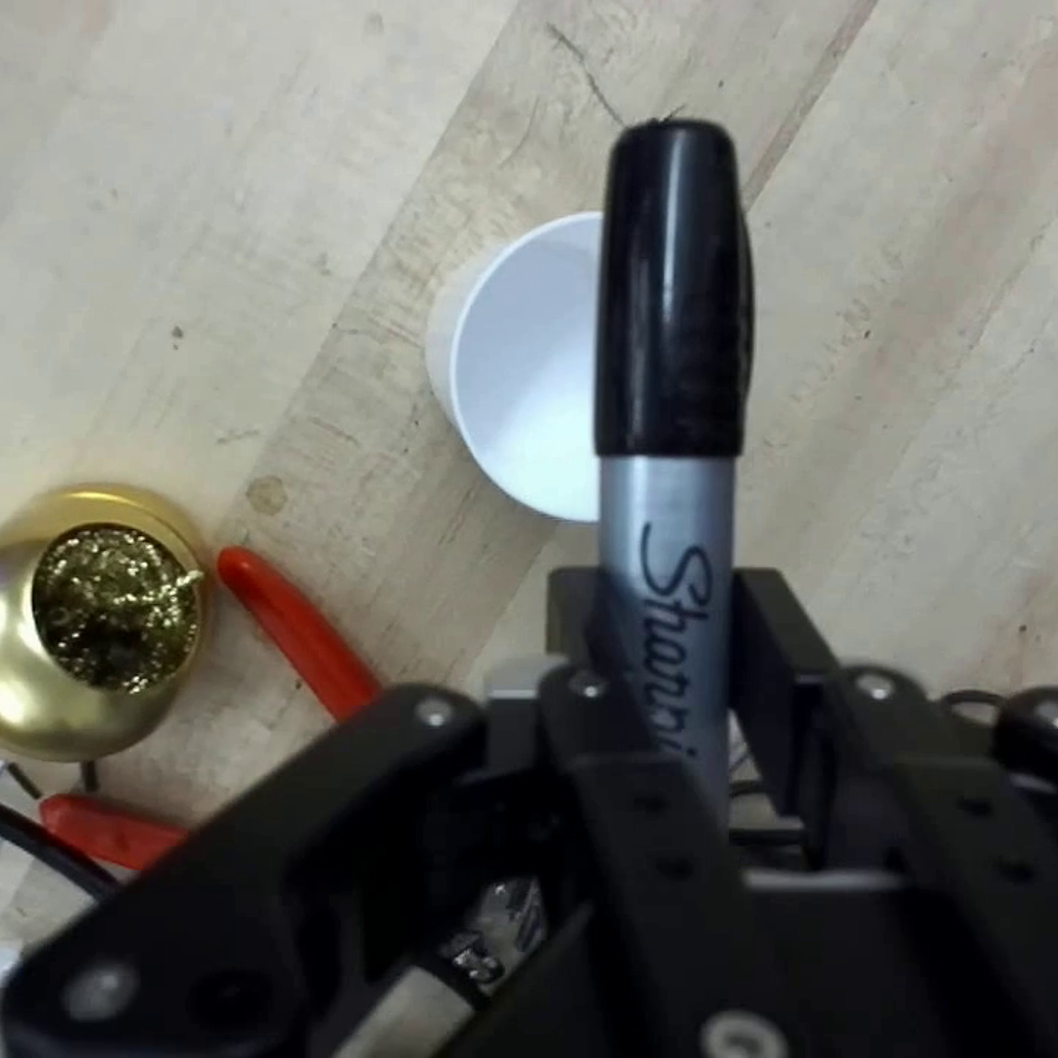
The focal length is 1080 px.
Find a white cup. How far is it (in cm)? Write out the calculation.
Position in the image: (512, 313)
Opposite edges: (511, 496), (514, 241)
Apparent size = √((514 − 511)² + (496 − 241)²) = 255 px
True size ≈ 5.9 cm
Depth = focal length × true size ÷ apparent size = 1080 × 5.9 ÷ 255 = 25.0 cm
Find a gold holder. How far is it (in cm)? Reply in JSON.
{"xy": [55, 717], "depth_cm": 26.7}
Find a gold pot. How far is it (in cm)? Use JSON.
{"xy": [75, 600], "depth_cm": 27.0}
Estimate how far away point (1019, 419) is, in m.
0.370
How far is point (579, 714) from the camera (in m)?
0.121
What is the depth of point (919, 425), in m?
0.363
